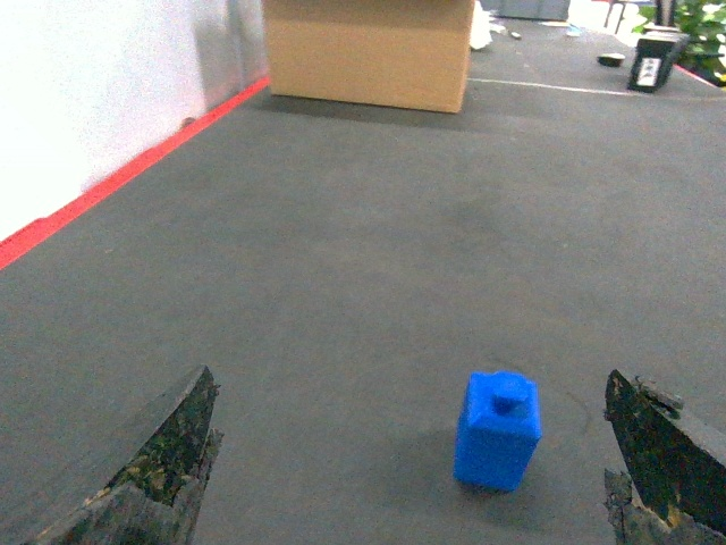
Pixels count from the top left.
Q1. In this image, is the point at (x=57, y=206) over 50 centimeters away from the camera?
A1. yep

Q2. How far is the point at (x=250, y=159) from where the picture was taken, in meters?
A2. about 0.810 meters

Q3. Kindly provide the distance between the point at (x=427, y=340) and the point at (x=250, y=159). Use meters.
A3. about 0.527 meters

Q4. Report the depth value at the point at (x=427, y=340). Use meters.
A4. about 0.451 meters

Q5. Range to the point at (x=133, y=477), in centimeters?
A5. about 7.0 centimeters

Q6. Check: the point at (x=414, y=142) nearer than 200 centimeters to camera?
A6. yep

